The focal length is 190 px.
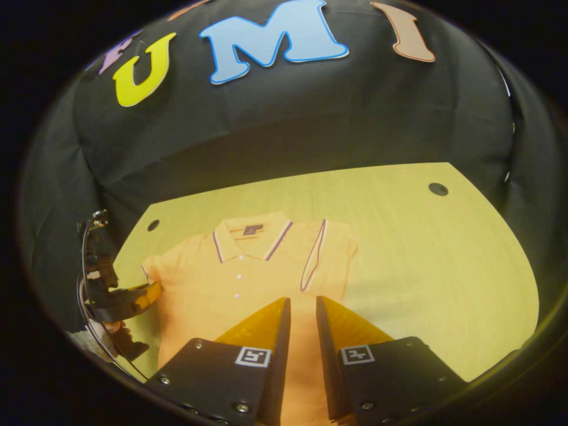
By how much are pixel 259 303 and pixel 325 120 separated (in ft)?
1.701

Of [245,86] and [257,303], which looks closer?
[257,303]

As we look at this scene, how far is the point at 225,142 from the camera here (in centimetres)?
53.5

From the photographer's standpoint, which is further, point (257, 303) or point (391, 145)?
point (391, 145)

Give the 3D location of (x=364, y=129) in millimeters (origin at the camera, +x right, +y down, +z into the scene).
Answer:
(225, -276, 467)

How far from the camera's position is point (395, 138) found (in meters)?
0.468

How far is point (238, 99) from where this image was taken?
436 mm

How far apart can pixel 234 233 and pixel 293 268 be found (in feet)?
0.596

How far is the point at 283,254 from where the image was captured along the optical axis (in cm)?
35.5

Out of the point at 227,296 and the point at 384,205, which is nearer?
the point at 227,296

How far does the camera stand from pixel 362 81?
36.4 cm

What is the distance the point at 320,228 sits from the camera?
386mm

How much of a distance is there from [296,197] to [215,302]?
349 millimetres

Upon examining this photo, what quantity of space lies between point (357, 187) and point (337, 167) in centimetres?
12.4

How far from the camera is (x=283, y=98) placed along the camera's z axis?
42.6cm

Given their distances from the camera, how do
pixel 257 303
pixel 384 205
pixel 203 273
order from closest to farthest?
pixel 257 303
pixel 203 273
pixel 384 205

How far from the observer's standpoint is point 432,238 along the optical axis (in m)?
0.286

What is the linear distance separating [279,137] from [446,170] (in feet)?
1.824

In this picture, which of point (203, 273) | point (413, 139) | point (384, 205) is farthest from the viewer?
point (413, 139)

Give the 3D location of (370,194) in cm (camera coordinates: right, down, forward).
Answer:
(21.7, -5.5, 44.5)

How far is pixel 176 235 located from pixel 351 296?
19.46 inches

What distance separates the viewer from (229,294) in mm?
305

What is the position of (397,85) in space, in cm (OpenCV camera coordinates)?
(30.4, -41.7, 34.7)
